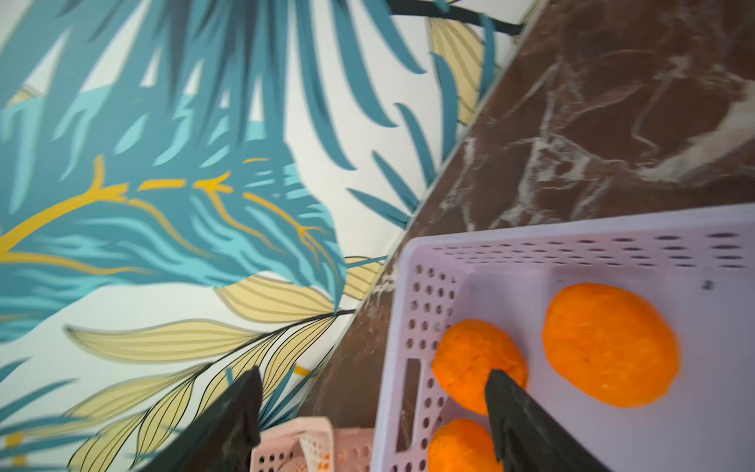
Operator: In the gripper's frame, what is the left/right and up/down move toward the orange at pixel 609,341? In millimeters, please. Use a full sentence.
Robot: The alignment correction needed for the orange at pixel 609,341 in the end effector's frame is 129 millimeters to the right and 26 millimeters down.
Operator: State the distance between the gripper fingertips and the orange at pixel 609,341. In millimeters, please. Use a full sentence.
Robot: Measured at the fingertips, my distance to the orange at pixel 609,341 is 138 millimeters.
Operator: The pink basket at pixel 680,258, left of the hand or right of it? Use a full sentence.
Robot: To bring the tool in line with the pink basket at pixel 680,258, nudge it right.
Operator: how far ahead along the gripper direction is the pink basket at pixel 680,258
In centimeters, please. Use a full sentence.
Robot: The forward offset of the pink basket at pixel 680,258 from the gripper's fingertips along the gripper's pointing direction is 5.5 centimeters.
